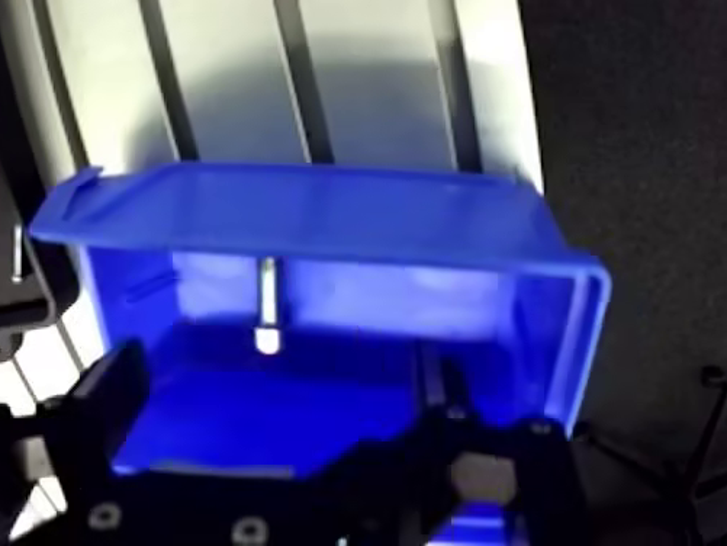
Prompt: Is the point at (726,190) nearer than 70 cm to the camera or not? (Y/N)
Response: N

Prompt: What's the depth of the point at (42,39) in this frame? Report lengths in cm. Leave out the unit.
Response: 18.5

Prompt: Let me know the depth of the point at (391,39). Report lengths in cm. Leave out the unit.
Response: 17.1

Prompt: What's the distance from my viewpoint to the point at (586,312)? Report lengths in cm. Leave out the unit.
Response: 12.4

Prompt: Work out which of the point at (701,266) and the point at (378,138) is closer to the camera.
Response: point at (378,138)

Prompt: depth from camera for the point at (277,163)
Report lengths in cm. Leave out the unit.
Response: 19.5

